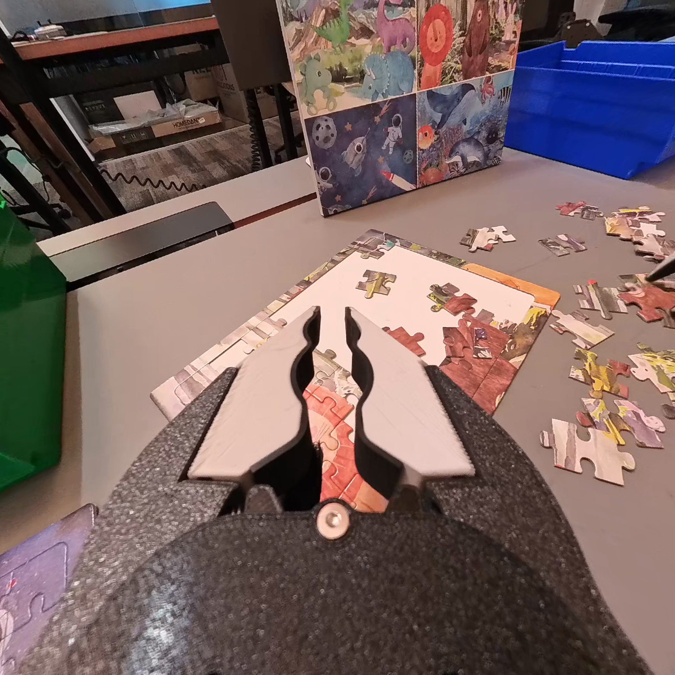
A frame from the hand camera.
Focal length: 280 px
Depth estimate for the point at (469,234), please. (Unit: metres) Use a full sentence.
Along the camera's viewing axis, the point at (469,234) is 0.331 m out.
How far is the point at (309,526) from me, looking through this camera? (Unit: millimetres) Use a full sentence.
Relative to the camera, the point at (309,526) sits at a depth of 51 mm.
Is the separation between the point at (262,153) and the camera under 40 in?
nope
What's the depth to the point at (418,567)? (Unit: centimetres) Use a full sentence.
From the viewpoint of this photo, the point at (418,567) is 4.6 cm away.
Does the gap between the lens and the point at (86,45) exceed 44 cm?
yep
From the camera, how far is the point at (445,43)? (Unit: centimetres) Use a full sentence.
The depth of the point at (445,43) is 33.5 cm.
